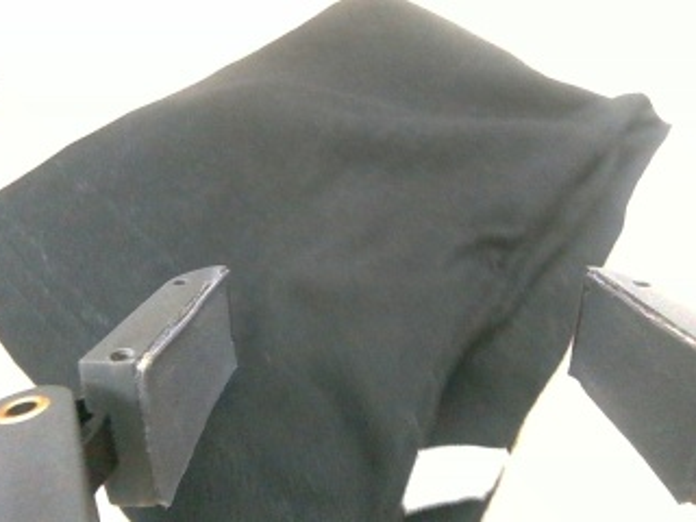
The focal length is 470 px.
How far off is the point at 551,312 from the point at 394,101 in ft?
0.388

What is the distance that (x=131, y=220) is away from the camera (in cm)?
18.3

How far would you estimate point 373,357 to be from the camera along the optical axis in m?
0.139

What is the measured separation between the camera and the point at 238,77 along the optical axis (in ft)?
0.742

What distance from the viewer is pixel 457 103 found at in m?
0.212

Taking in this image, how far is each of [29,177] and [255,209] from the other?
9.8cm

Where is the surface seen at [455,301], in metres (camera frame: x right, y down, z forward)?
(0.036, 0.013, 0.158)

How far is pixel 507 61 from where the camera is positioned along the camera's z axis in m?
0.218

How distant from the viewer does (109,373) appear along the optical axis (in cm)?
6.5

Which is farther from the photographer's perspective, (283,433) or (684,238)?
(684,238)

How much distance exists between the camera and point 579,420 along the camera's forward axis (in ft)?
0.437

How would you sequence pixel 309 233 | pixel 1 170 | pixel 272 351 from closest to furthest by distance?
1. pixel 272 351
2. pixel 309 233
3. pixel 1 170

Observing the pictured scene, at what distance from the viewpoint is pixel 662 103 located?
20.4cm

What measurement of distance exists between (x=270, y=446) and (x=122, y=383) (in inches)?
2.58

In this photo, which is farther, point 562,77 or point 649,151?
point 562,77

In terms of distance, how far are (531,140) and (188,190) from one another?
5.57 inches

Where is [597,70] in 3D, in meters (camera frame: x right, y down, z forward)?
(0.118, -0.090, 0.219)
